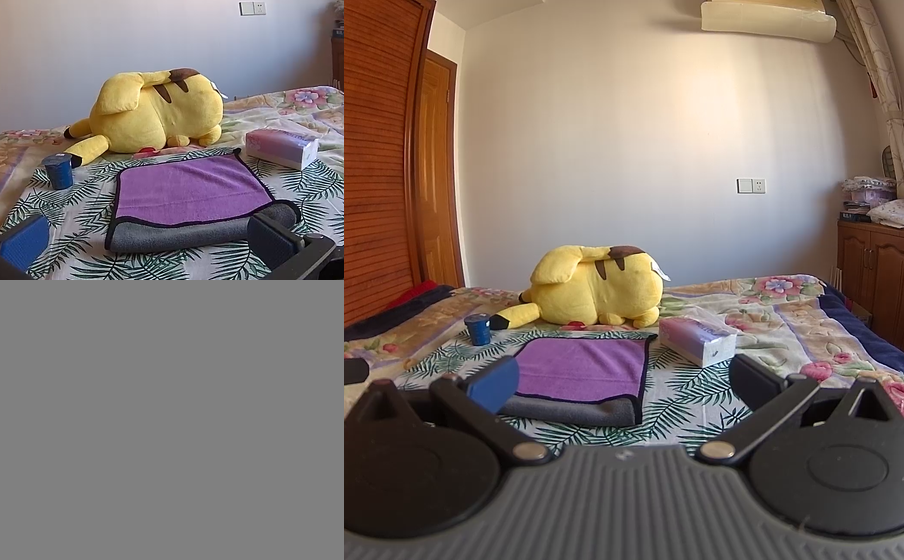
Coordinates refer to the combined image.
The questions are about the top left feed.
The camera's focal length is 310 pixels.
How far from the camera would you say the grey underside near (182, 236) is (centimetres)? Format: JSON Answer: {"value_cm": 44}
Along the camera's optical axis, how much farther is the point at (248, 72) than the blue cup near (59, 172) (centimetres)? Format: JSON Answer: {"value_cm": 127}
Depth to the leaf-print cloth near (147, 272), please. In centimetres, please. Format: JSON Answer: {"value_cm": 39}
Is it the tissue pack near (282, 147) or the yellow plush toy near (159, 115) that's farther from the camera? Format: JSON Answer: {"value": "yellow plush toy"}
Of the point at (108, 178) and the point at (168, 143), which has the smaller depth? Format: JSON Answer: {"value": "point at (108, 178)"}
From where this photo was taken, how far away is the point at (168, 91) (centimetres)? Format: JSON Answer: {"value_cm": 88}
What's the camera's distance to the point at (26, 255) (centimetres)? Format: JSON Answer: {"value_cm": 11}
